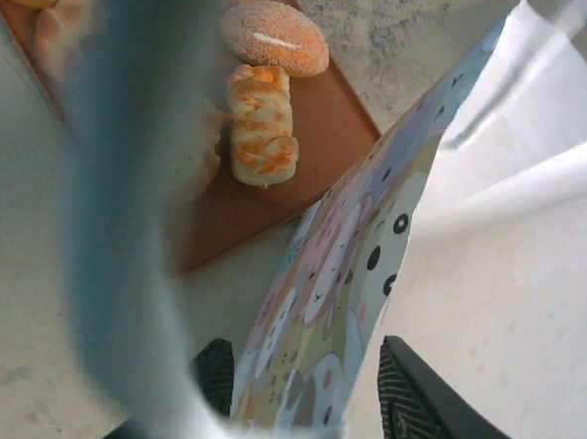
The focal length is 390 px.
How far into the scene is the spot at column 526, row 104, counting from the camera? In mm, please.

Approximately 146 millimeters.

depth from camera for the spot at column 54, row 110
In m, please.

Approximately 0.334 meters.

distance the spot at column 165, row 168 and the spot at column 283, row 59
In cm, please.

Approximately 15.0 centimeters.

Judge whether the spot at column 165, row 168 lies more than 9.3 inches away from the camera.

Yes.

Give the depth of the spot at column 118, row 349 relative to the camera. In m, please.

Approximately 0.302 meters.

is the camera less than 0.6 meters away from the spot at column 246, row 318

Yes.

